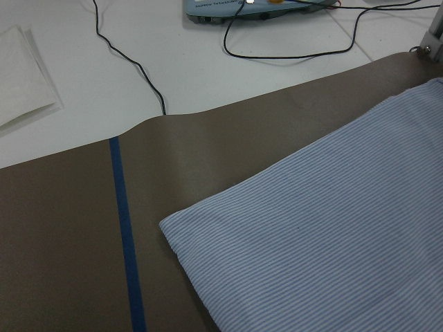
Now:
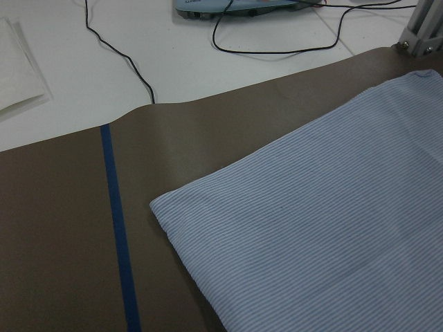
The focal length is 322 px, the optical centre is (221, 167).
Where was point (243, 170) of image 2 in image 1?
[257, 187]
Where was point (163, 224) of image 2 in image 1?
[173, 245]
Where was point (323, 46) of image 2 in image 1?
[338, 50]
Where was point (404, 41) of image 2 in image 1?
[426, 46]
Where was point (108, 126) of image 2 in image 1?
[117, 139]
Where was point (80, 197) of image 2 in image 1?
[88, 216]
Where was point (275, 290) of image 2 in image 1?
[292, 319]
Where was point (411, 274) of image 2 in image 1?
[440, 304]
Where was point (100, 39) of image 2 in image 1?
[110, 46]
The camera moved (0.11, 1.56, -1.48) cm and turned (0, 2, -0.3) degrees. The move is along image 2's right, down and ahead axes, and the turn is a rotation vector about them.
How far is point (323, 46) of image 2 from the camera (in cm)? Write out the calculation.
Same point in image 1: (338, 50)
Lens distortion: small
Corrected for the turn = (338, 50) rotated by (0, -2, 0.3) degrees = (326, 52)
Shift in y = 52 − 46 = 6 px, too small to triangulate
Estimated depth ≈ 57.5 cm
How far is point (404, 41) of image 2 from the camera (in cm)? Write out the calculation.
Same point in image 1: (426, 46)
Lens distortion: small
Corrected for the turn = (426, 46) rotated by (0, -2, 0.3) degrees = (411, 50)
Shift in y = 50 − 41 = 9 px, too small to triangulate
Estimated depth ≈ 38.2 cm
